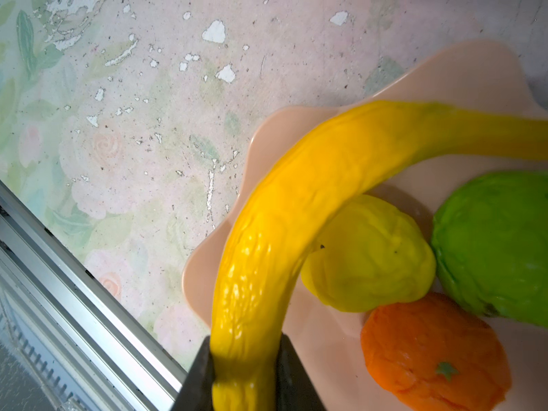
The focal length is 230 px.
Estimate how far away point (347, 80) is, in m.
0.18
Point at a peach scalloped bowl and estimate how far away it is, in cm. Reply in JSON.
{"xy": [471, 76], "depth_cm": 10.9}
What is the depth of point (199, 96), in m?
0.20
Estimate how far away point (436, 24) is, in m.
0.16
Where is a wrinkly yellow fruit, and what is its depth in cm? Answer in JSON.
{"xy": [368, 266], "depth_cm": 11.8}
